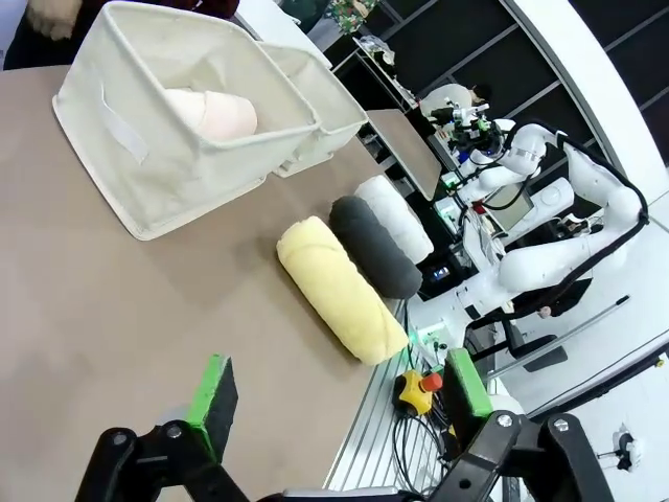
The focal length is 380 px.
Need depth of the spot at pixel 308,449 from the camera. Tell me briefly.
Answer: Roughly 14.4 inches.
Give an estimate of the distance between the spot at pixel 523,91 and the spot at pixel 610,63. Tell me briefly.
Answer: Straight line: 45.8 inches.
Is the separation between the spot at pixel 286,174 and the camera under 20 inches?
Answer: no
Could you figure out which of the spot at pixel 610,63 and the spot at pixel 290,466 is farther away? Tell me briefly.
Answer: The spot at pixel 610,63 sits farther back.
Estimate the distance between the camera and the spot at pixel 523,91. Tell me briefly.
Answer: Around 146.4 inches.
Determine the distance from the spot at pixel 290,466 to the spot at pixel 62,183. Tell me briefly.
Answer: That's roughly 14.1 inches.
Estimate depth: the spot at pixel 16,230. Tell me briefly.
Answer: The spot at pixel 16,230 sits about 9.4 inches away.
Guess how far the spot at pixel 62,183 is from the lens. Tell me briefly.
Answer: The depth is 11.7 inches.
